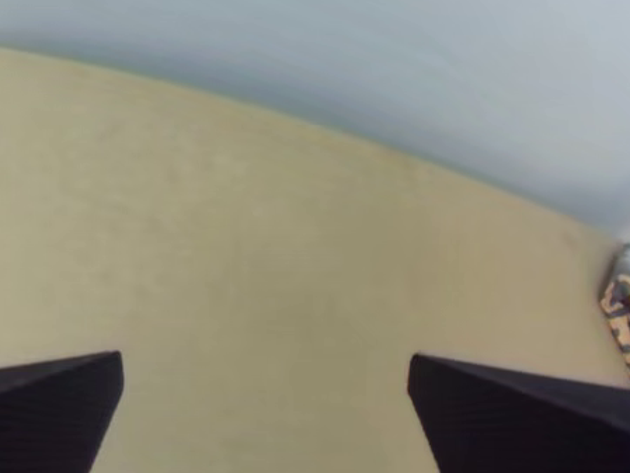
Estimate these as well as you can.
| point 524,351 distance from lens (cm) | 48.5 |
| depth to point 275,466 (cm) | 31.8 |
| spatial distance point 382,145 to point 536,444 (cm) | 47.6 |
